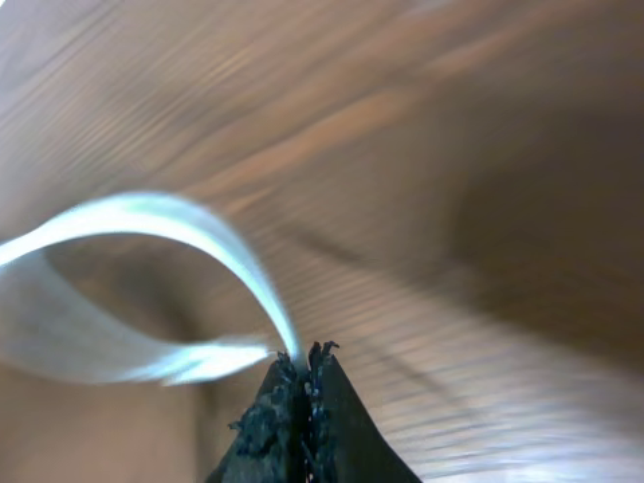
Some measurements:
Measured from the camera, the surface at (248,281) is 8.5 inches away.
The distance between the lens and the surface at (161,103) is 10.7 inches.
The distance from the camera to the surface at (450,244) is 6.8 inches.
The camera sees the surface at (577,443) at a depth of 5.7 inches.
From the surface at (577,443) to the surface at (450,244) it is 3.0 inches.
